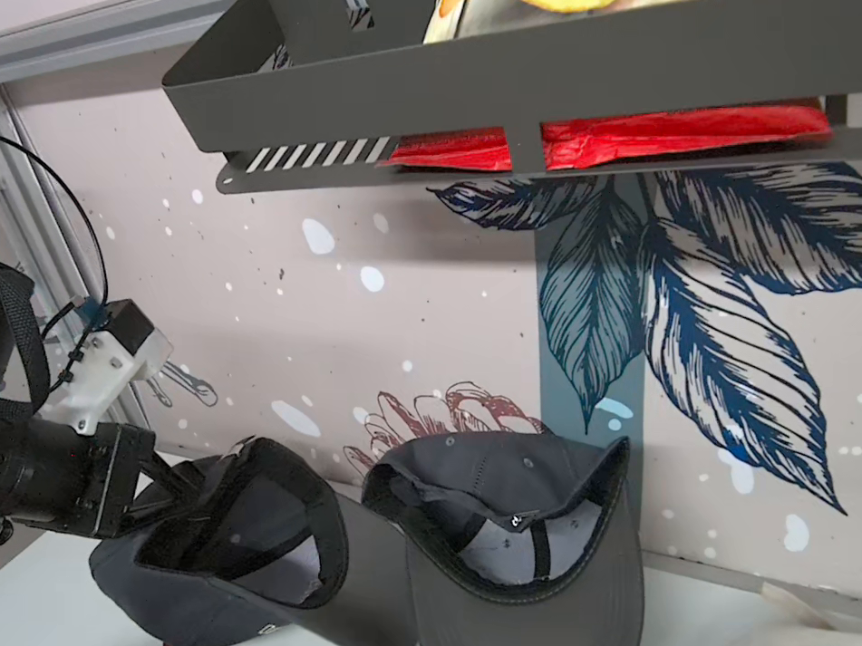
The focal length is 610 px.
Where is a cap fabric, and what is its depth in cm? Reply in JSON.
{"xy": [510, 511], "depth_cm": 48.9}
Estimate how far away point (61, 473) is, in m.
0.36
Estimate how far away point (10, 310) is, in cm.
32.6
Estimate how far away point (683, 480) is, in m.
0.50
